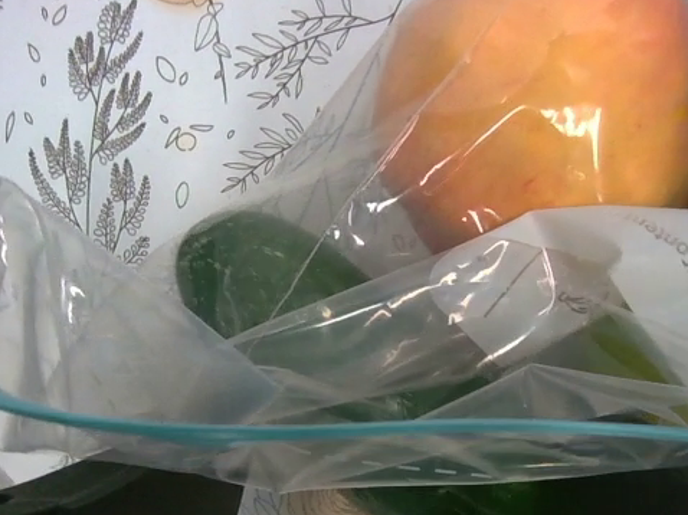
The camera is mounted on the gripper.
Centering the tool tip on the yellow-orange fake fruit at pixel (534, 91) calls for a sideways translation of 25 millimetres to the right.
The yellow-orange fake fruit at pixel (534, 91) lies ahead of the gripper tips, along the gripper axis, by 25 millimetres.
